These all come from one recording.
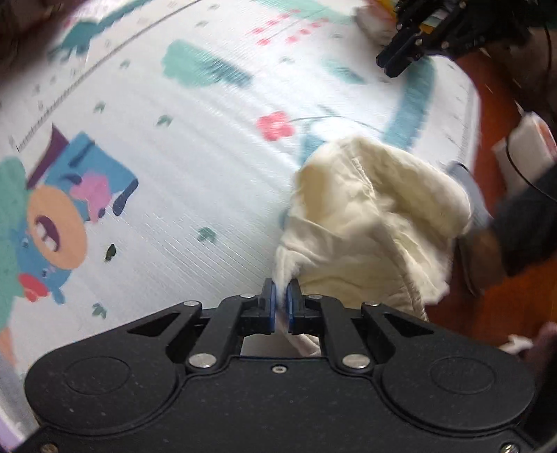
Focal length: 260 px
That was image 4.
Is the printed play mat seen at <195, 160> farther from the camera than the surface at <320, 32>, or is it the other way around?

Probably the surface at <320, 32>.

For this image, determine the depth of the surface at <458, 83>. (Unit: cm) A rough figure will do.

49 cm or so.

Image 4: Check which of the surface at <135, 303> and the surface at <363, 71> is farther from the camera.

the surface at <363, 71>

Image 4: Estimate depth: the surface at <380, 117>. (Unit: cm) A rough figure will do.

That's 40 cm.

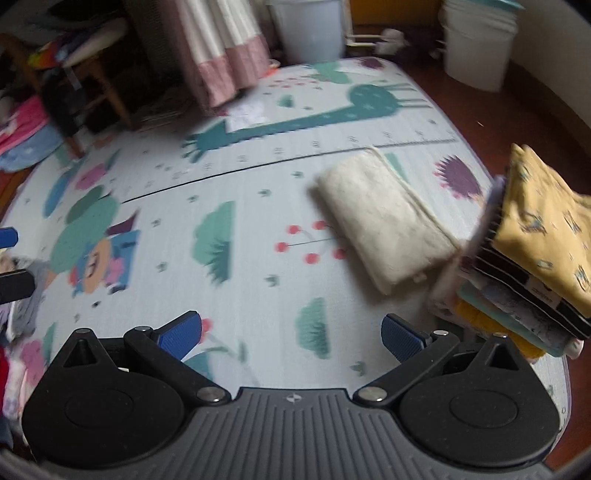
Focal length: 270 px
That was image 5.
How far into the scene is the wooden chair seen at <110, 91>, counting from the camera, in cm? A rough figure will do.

Close to 83 cm.

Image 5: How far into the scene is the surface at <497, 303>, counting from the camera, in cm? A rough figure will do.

25 cm from the camera.

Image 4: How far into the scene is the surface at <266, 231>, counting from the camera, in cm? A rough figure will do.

About 33 cm from the camera.

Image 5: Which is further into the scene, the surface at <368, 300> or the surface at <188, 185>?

The surface at <188, 185> is more distant.

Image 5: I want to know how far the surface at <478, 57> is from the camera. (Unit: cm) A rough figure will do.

68 cm.

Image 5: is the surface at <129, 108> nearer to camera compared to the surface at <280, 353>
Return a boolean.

False

